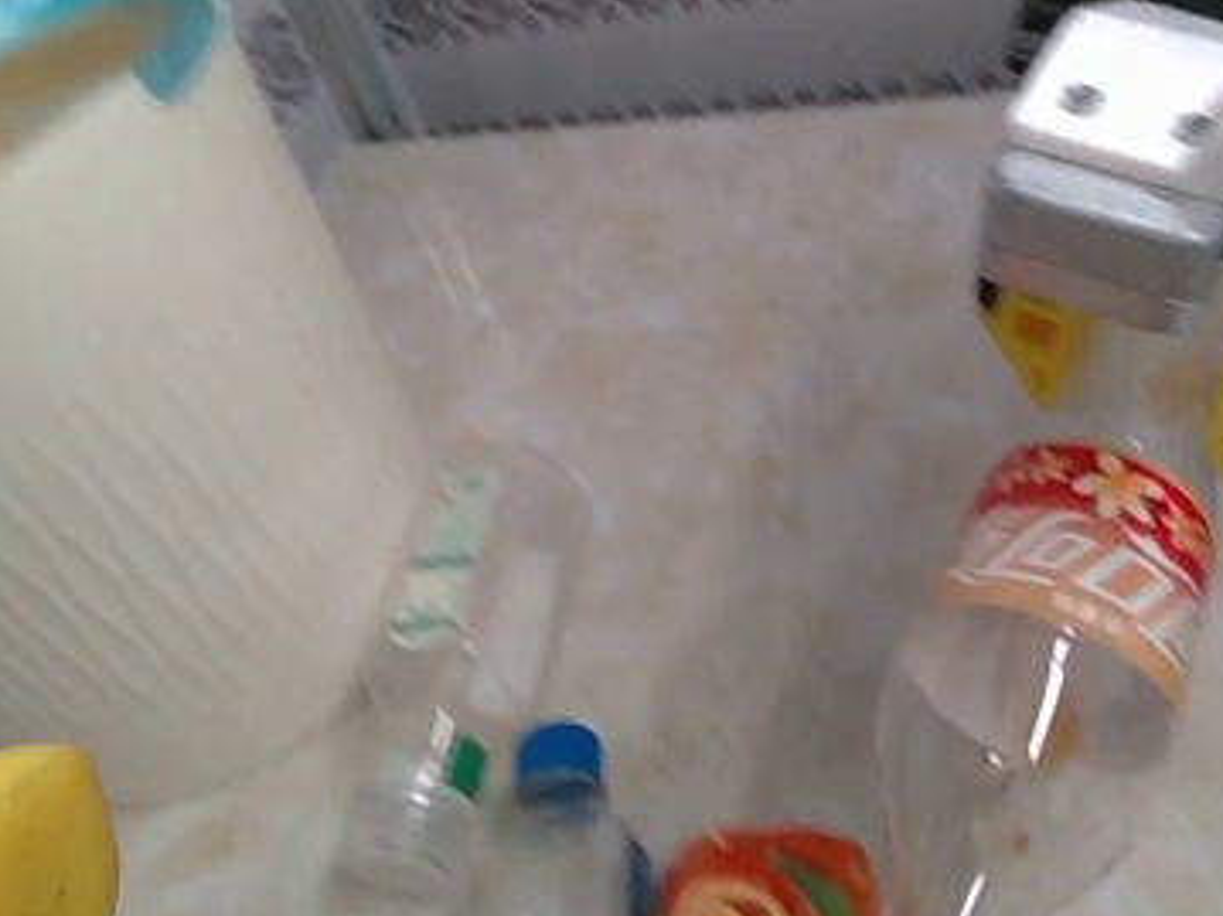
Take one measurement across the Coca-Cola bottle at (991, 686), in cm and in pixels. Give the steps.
Physical size ≈ 5.3 cm
Endpoints: (899, 647), (1163, 759)
Size in the image = √((1163 − 899)² + (759 − 647)²) = 287 px
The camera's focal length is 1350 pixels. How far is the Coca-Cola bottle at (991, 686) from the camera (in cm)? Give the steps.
Depth = focal length × physical size / size in the image = 1350 × 5.3 / 287 = 24.9 cm
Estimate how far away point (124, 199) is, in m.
0.41
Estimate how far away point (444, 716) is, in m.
0.48
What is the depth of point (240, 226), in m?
0.46
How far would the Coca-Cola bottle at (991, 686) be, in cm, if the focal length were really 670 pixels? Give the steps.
Depth = focal length × physical size / size in the image = 670 × 5.3 / 287 = 12.4 cm
